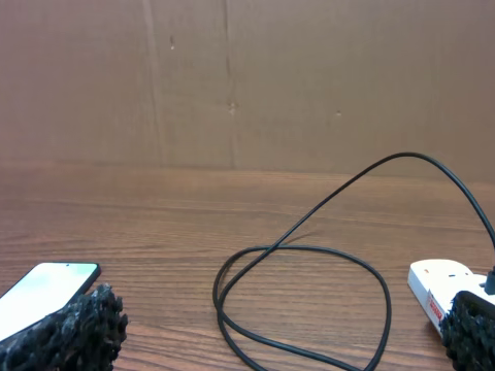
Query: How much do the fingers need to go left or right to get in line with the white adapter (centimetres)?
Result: Right 14.8 centimeters.
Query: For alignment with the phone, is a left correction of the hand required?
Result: Yes.
